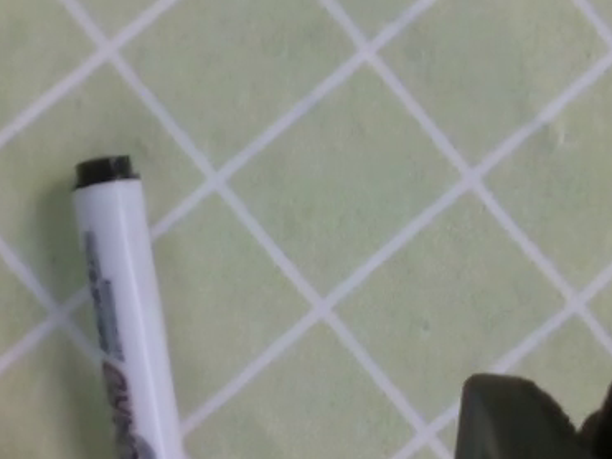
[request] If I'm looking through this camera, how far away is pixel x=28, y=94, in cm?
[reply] Around 22.6 centimeters.
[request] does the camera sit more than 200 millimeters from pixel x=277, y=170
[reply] Yes.
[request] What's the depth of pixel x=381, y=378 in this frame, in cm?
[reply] 23.9 centimeters, roughly.
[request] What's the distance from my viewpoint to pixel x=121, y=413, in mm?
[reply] I'd estimate 213 millimeters.
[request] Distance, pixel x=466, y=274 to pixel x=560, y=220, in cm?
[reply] That's roughly 2.7 centimeters.
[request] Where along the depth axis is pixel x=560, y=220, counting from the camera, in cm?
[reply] 24.8 centimeters from the camera.
